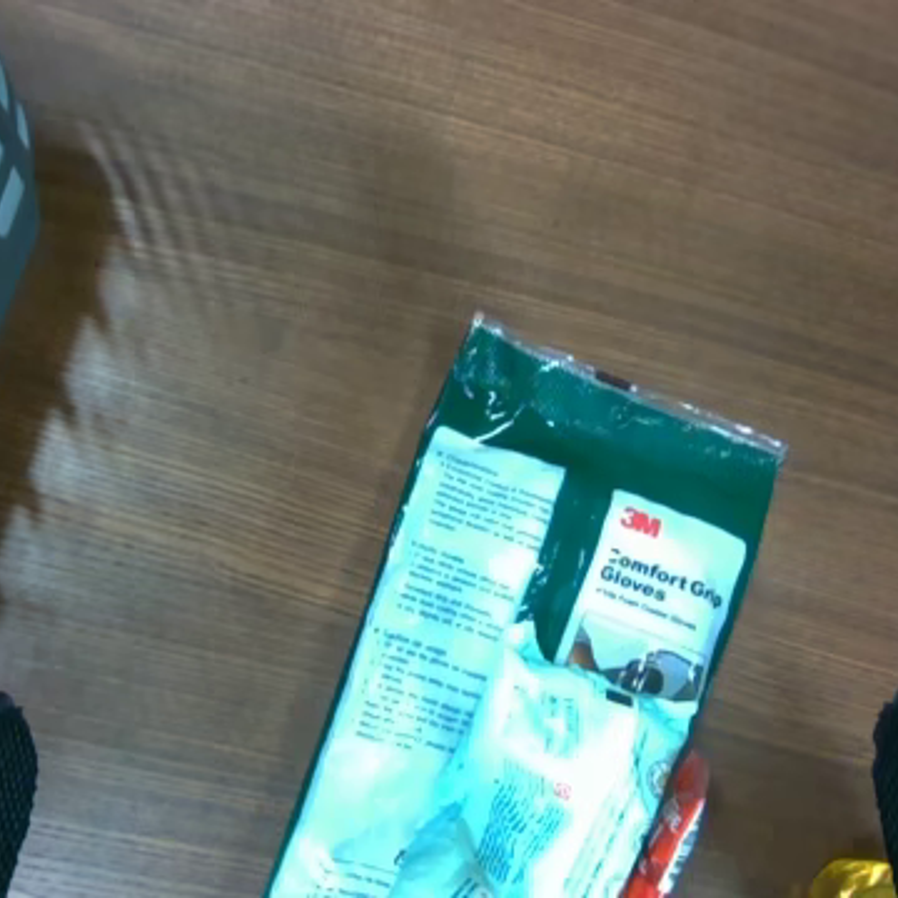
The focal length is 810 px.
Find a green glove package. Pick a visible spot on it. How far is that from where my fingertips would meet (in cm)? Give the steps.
Where the fingertips would meet: pixel (448, 737), depth ≈ 9.5 cm
Green glove package: pixel (584, 502), depth ≈ 30.3 cm
Ahead = object depth - fingertip depth = 30.3 - 9.5 = 20.8 cm
Right of the fingertips ≈ 4.9 cm
Down from the fingertips ≈ -1.4 cm
Distance = √(ahead² + right² + down²) = √(20.8² + 4.9² + (-1.4)²) = 21.4 cm
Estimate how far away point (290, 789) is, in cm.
29.2
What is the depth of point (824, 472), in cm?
33.4
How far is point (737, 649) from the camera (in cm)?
32.0
